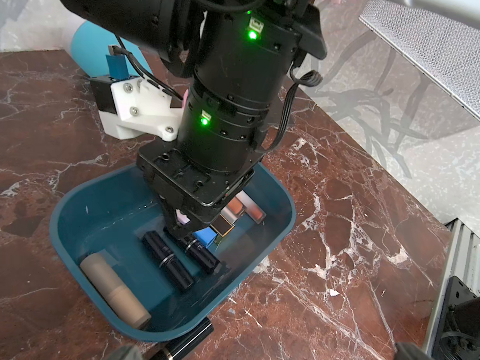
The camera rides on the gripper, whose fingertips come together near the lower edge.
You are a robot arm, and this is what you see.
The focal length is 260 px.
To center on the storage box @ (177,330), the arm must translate left.
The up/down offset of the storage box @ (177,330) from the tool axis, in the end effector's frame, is 0.09 metres down.
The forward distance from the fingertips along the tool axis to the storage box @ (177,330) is 0.09 metres.
